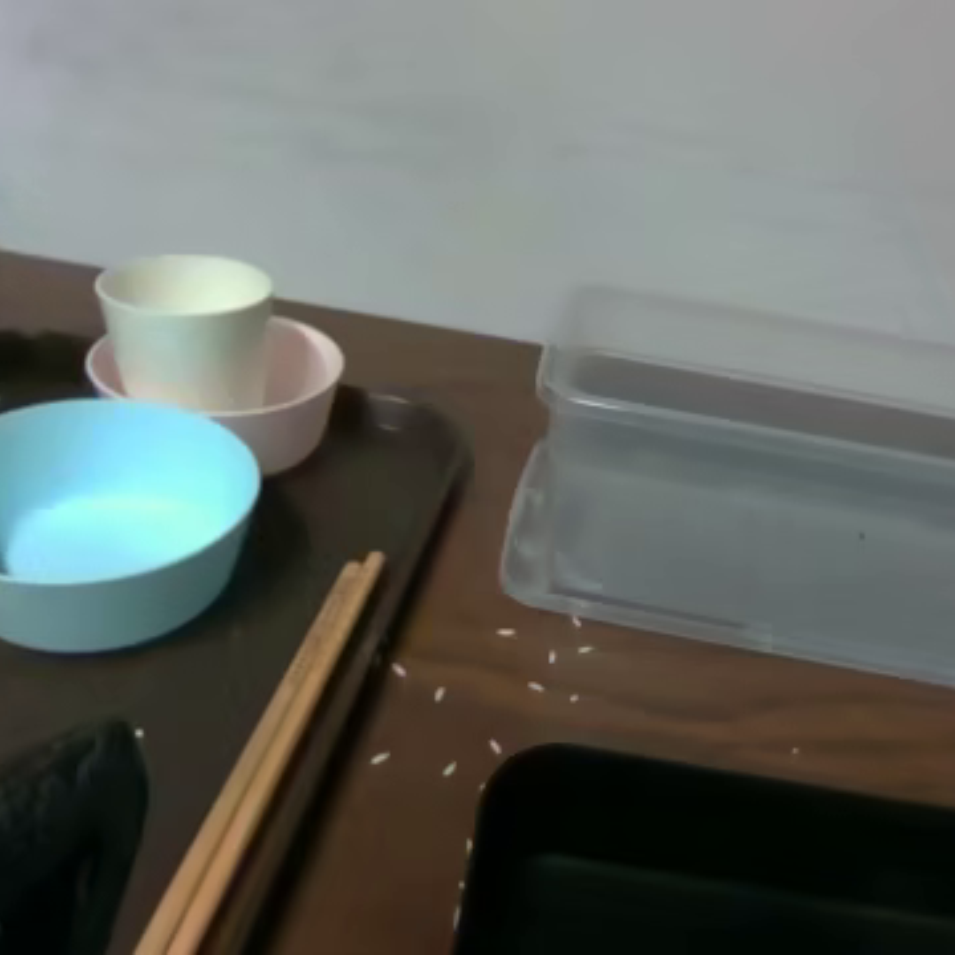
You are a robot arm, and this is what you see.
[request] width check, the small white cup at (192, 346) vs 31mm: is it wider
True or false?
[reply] true
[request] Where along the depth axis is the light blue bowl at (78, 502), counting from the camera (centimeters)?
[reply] 35.9cm
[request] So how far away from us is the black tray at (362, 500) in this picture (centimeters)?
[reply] 41.8cm
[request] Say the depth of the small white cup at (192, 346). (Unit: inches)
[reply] 14.6in
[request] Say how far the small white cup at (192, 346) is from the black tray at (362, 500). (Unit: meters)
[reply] 0.104m
